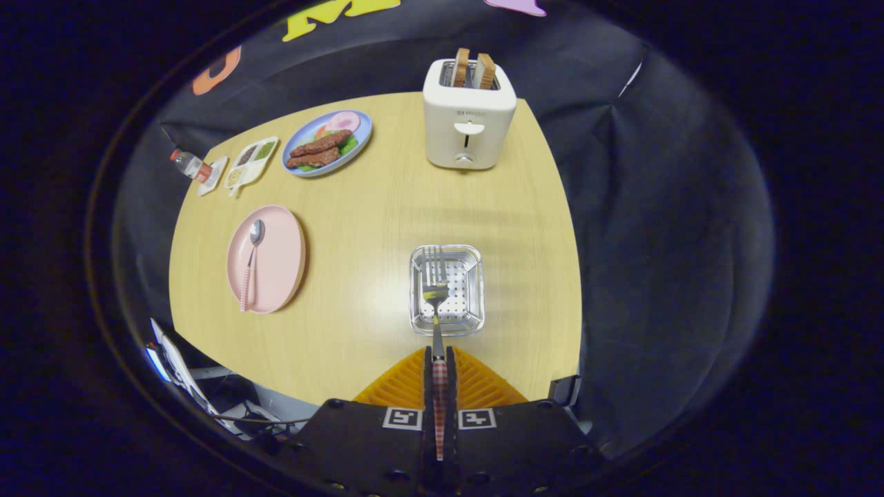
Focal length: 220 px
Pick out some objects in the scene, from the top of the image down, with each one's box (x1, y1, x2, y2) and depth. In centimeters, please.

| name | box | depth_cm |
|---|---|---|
| white toaster | [423, 59, 517, 170] | 24.5 |
| blue oval plate | [280, 109, 372, 177] | 36.2 |
| pink plate | [227, 205, 306, 313] | 30.4 |

